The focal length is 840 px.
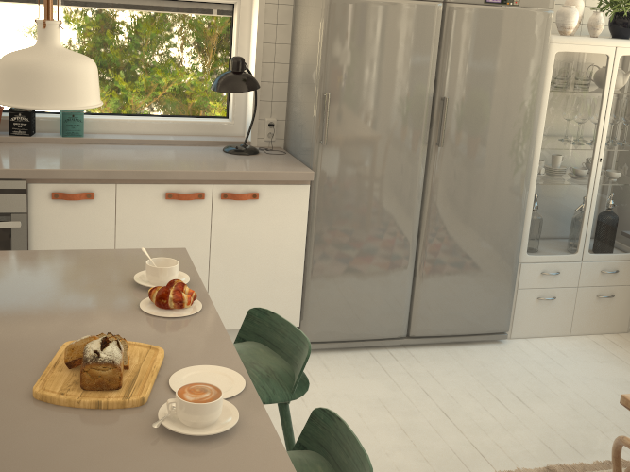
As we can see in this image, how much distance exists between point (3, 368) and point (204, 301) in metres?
0.62

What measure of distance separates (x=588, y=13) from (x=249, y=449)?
12.4 feet

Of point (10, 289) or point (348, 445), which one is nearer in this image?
point (348, 445)

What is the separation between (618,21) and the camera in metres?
4.31

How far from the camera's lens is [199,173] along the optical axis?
3.61 m

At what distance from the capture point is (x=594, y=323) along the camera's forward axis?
4.64 meters

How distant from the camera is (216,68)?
426 centimetres

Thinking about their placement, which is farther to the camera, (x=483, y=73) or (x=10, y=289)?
(x=483, y=73)

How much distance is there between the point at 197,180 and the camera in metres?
3.66

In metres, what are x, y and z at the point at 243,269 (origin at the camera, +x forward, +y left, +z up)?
(3.84, 0.33, -0.15)

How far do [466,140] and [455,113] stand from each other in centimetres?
14

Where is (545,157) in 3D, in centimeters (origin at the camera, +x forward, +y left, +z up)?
(426, -116, 40)

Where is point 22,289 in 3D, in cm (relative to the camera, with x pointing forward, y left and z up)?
(229, 81, -15)

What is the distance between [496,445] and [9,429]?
2.30 metres

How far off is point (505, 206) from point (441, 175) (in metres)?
0.40

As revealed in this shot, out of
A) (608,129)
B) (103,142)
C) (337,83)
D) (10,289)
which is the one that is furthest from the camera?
(608,129)

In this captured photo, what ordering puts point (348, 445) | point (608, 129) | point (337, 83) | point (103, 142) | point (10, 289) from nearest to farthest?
point (348, 445) → point (10, 289) → point (337, 83) → point (103, 142) → point (608, 129)

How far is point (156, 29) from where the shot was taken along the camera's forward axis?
4120mm

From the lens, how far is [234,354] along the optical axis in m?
2.00

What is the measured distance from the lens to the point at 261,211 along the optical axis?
149 inches

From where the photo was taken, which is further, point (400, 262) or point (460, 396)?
point (400, 262)

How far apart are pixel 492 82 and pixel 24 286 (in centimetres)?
250

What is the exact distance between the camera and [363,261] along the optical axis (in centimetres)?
405
